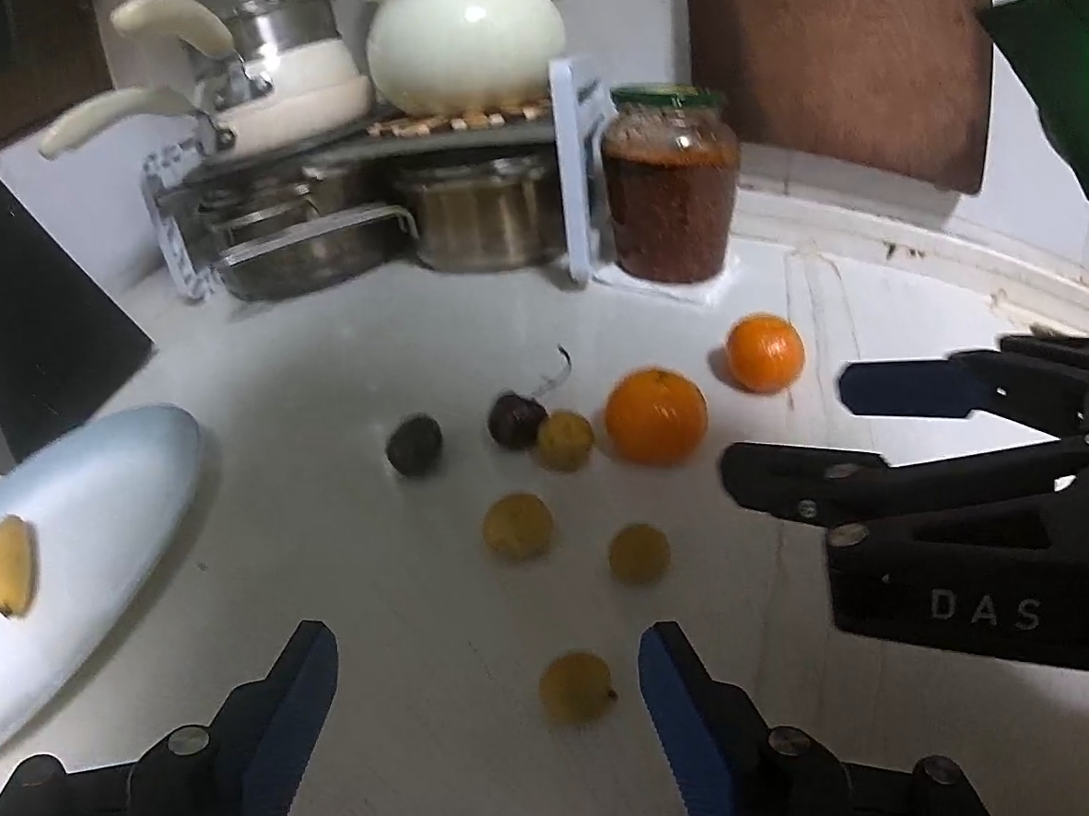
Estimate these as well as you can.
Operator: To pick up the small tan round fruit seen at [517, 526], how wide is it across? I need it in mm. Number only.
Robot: 28
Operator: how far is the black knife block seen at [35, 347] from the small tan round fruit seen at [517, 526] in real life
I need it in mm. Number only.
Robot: 383
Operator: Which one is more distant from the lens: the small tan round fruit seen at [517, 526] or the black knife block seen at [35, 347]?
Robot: black knife block
